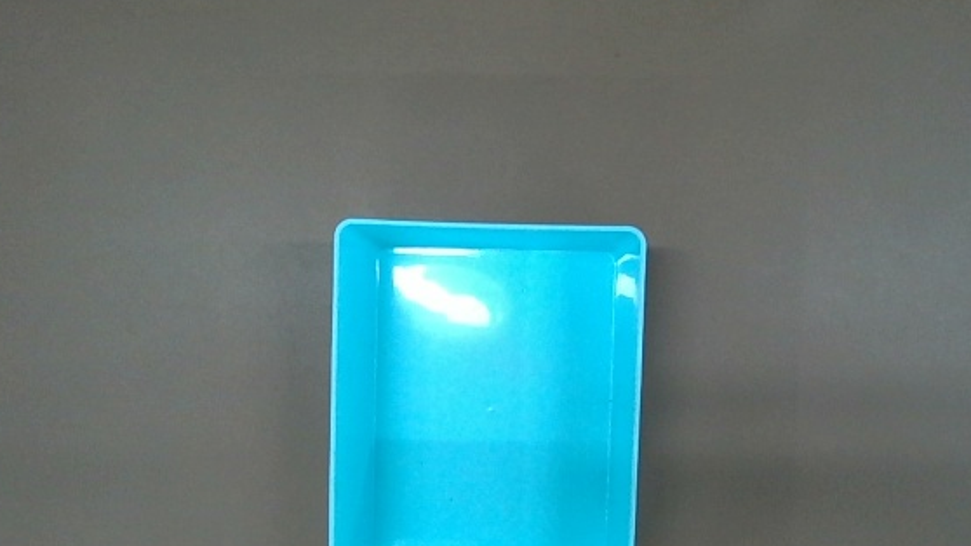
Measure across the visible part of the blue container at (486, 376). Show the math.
Real span ≈ 24.7 cm
Opposite edges: (331, 420), (638, 429)
Apparent span = √((638 - 331)² + (429 - 420)²) = 307 px
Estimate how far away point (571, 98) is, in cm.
61.8
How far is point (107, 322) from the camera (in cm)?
62.4
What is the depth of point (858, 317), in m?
0.626
